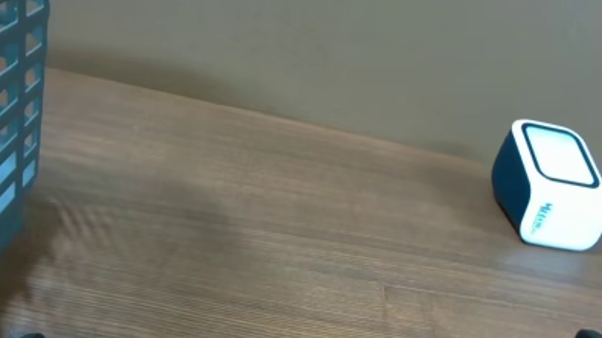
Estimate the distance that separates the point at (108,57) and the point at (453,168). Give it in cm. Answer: Somewhere around 43.5 centimeters.
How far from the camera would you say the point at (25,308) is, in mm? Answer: That's 297 millimeters.
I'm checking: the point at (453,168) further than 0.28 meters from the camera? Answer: yes
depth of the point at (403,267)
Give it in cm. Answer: Roughly 40.6 centimeters from the viewpoint.
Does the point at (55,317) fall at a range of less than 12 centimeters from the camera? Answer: no
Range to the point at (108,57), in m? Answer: I'd say 0.602 meters.
